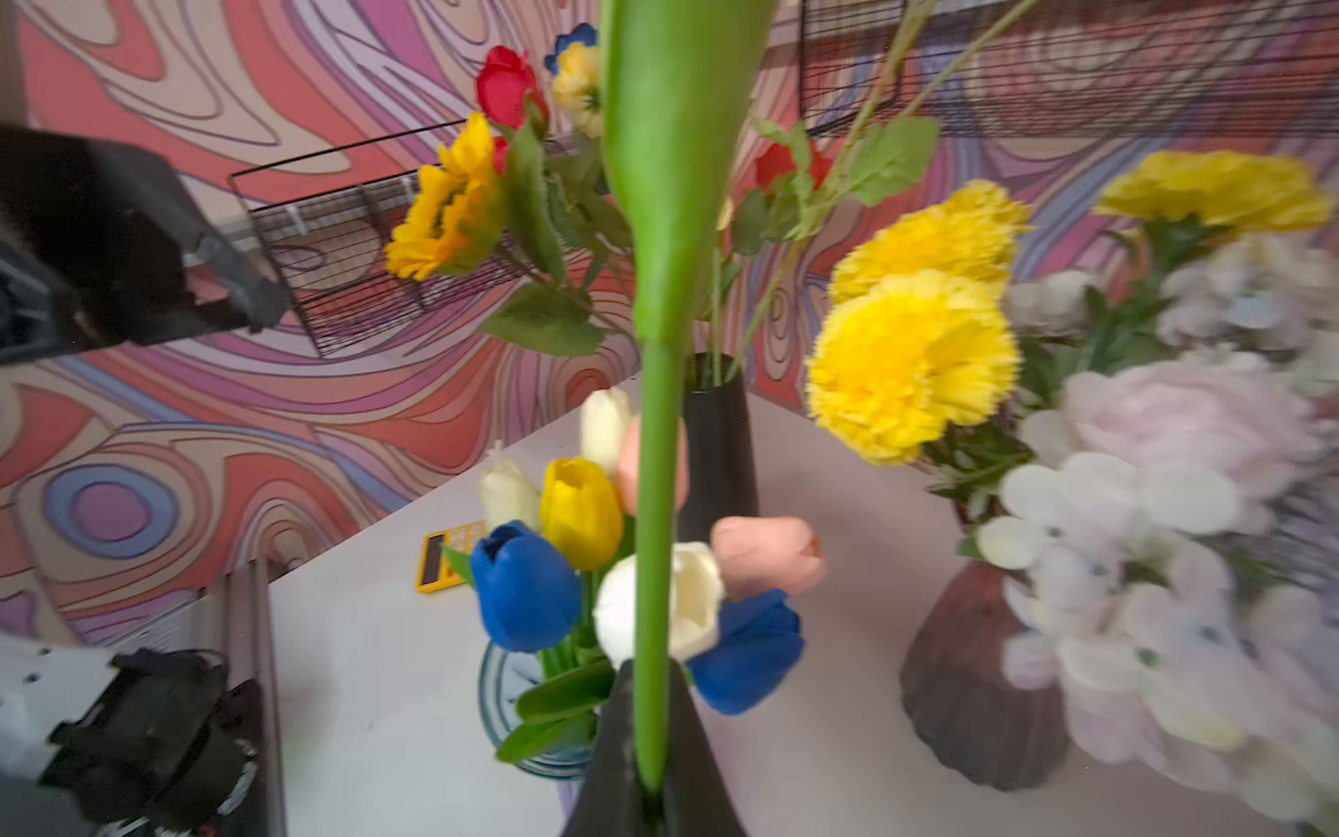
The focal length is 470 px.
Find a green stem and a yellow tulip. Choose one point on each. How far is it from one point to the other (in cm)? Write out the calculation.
Green stem: pixel (648, 716), depth: about 7.0 cm
Yellow tulip: pixel (579, 507), depth: about 17.4 cm
Difference across the image: about 2.8 cm
Depth difference = 17.4 - 7.0 = 10.4 cm
Straight-line distance = sqrt(difference across the image^2 + depth difference^2) = sqrt(2.8^2 + 10.4^2) = 10.8 cm
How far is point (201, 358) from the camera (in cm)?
54.7
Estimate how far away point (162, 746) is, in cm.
34.6
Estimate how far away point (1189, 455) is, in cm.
14.8
